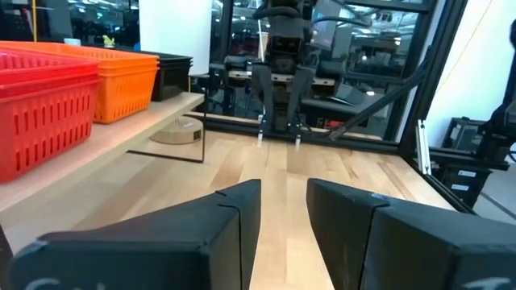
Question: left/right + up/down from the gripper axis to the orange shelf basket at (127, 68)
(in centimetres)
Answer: left: 15.4, then up: 4.0

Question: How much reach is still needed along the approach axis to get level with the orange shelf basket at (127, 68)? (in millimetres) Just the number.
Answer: 195

